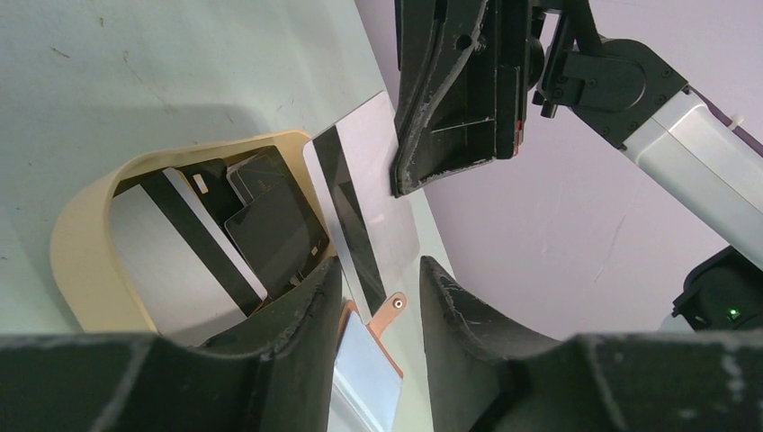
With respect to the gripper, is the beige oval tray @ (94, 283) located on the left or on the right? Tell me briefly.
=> Horizontally, the beige oval tray @ (94, 283) is offset from the gripper to the left.
